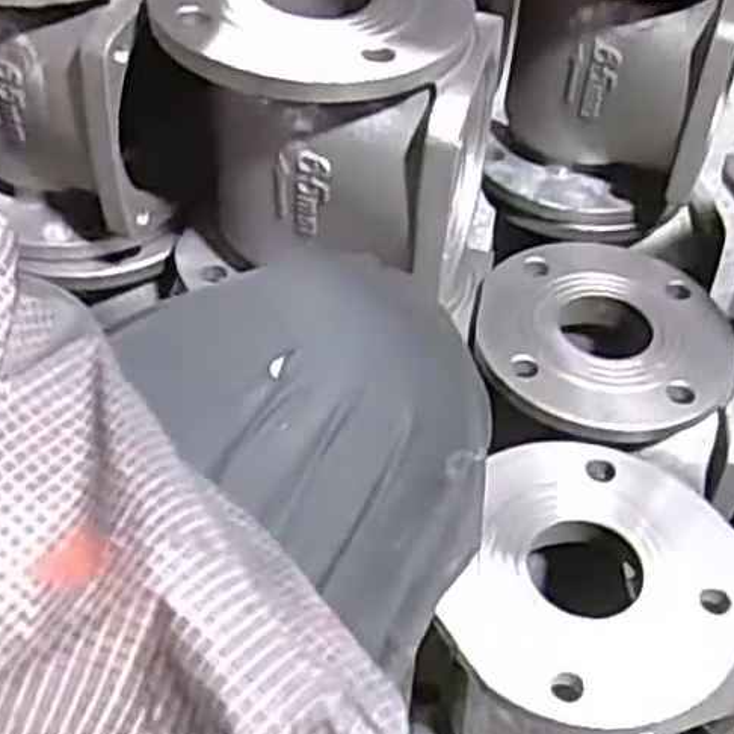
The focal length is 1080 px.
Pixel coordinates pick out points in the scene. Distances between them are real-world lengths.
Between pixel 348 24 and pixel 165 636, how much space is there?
425mm

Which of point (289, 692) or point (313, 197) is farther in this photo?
point (313, 197)

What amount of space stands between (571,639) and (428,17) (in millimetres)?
346

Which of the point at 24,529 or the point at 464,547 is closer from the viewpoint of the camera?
the point at 24,529

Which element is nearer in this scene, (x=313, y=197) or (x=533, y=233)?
(x=313, y=197)

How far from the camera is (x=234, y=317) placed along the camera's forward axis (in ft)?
1.179

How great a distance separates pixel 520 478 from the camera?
0.632 metres

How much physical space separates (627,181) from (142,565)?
614 millimetres

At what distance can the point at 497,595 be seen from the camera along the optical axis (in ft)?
1.913

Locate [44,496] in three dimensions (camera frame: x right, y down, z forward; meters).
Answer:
(-0.075, 0.030, 0.260)

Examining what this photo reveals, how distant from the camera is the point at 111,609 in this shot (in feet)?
0.763

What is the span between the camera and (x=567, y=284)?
0.746 m

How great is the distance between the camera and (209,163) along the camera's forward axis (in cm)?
67.2

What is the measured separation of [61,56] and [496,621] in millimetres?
396

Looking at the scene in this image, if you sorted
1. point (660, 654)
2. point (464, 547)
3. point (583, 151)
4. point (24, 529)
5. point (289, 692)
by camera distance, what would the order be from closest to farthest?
point (289, 692), point (24, 529), point (464, 547), point (660, 654), point (583, 151)

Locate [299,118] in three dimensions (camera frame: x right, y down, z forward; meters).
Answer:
(-0.037, -0.140, 0.610)

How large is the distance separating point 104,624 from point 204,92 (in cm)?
44.7

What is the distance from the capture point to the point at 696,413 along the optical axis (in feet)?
2.217

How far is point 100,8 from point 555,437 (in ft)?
1.184

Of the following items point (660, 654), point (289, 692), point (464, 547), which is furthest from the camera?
point (660, 654)

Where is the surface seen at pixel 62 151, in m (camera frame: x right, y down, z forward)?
(-0.192, -0.137, 0.705)

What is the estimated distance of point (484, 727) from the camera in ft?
2.033

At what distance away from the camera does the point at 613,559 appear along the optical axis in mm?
642
